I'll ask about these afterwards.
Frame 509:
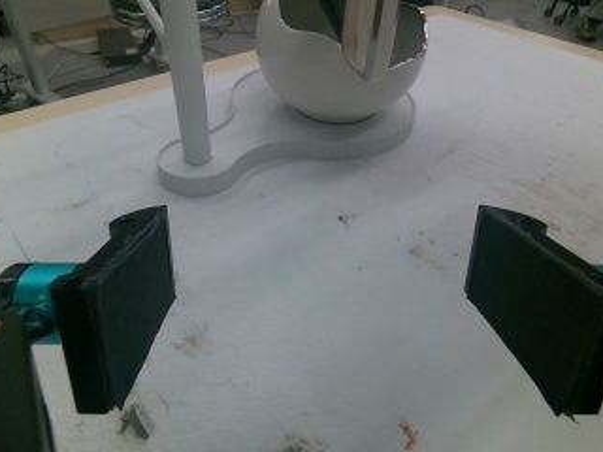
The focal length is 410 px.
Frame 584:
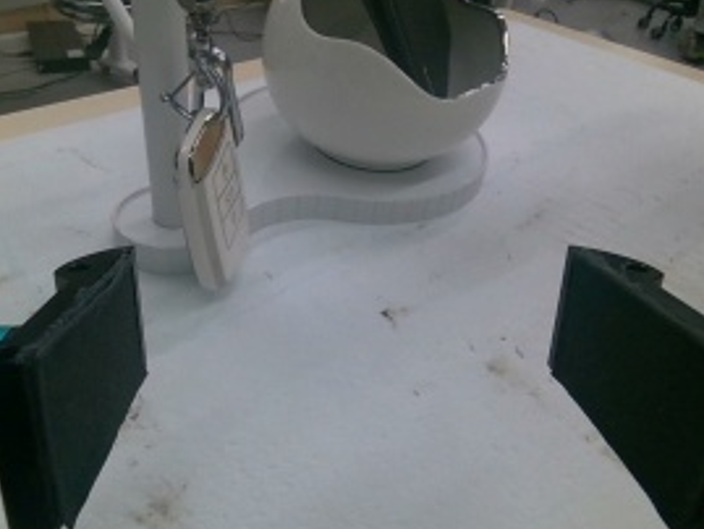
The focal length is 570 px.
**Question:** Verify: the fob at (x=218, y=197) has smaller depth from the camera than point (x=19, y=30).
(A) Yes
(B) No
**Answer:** A

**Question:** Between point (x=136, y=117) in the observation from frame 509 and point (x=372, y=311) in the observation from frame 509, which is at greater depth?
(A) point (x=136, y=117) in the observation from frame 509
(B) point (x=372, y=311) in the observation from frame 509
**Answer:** A

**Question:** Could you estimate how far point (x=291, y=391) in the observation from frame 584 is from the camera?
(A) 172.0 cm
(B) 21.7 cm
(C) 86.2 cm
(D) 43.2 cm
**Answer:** B

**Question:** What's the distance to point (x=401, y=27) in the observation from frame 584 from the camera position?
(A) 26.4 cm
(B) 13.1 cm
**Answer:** A

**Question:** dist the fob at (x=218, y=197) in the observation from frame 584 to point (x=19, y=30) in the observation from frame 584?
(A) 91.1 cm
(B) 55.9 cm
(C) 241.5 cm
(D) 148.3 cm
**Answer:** C

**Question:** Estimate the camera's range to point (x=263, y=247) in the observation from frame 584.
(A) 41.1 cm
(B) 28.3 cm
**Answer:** B

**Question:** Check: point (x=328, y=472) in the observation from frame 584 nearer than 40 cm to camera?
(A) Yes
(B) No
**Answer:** A

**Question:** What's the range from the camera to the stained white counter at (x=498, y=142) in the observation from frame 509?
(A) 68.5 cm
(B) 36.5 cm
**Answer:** B

